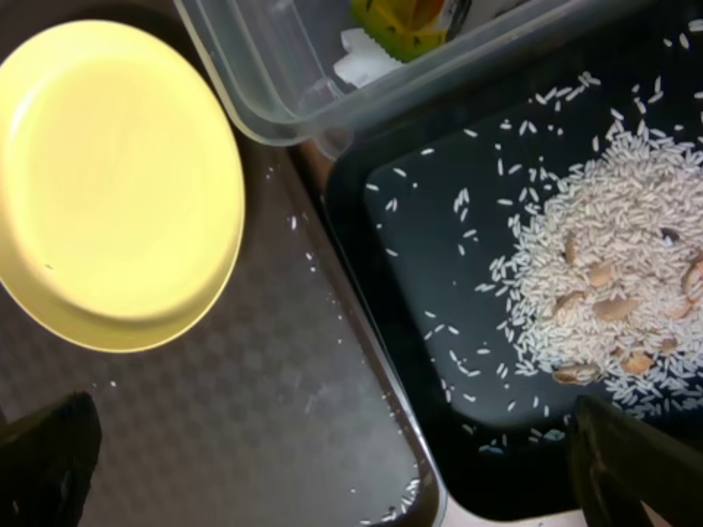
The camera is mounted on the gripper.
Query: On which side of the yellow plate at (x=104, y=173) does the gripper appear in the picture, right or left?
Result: Right.
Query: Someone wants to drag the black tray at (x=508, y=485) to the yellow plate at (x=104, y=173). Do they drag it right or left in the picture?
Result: Left.
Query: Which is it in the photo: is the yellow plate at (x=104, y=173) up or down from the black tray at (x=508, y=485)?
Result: Up.
